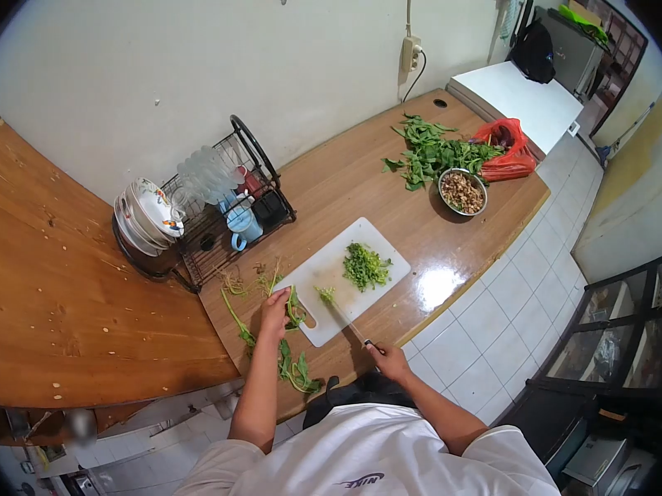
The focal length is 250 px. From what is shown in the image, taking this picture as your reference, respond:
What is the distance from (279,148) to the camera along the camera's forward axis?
83.6 cm

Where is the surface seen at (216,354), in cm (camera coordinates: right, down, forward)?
(-32.8, 30.3, 62.8)

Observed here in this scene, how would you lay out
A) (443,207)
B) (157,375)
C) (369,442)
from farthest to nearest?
(443,207)
(157,375)
(369,442)

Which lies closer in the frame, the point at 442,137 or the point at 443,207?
the point at 443,207

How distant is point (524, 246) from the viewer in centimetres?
140.7

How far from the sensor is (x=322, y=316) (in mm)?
718

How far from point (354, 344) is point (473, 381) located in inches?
41.89

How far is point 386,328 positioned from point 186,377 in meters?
0.540

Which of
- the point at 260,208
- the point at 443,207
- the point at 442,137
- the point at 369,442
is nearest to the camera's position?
the point at 369,442

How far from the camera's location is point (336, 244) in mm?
785

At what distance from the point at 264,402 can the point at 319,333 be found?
301 mm

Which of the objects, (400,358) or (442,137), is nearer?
(400,358)

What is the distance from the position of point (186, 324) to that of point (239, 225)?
0.320 meters

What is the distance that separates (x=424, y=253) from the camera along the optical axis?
0.751m

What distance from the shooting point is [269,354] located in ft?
1.701

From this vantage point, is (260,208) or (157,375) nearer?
(157,375)

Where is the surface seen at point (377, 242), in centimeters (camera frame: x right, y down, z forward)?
(14.3, -1.7, 77.3)

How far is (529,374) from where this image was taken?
3.666 feet

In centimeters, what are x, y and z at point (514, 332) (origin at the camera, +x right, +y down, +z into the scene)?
(118.6, 53.0, 125.1)

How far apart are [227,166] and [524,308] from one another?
1792 millimetres

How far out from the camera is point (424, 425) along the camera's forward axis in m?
0.379

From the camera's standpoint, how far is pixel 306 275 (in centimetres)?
76.0

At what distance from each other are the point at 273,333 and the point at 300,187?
51.9 centimetres
